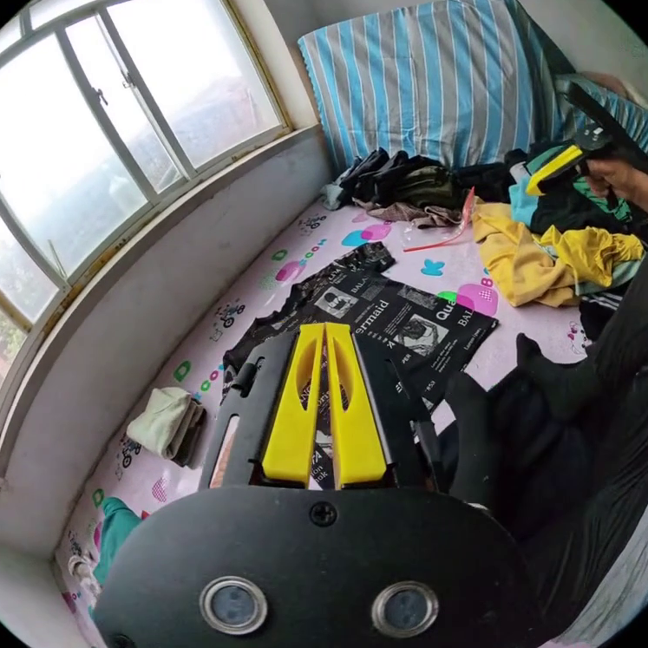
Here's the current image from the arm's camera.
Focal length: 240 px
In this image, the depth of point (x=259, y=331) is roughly 83 centimetres.
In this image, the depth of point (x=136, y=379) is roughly 83 centimetres.
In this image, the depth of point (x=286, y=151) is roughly 113 centimetres.
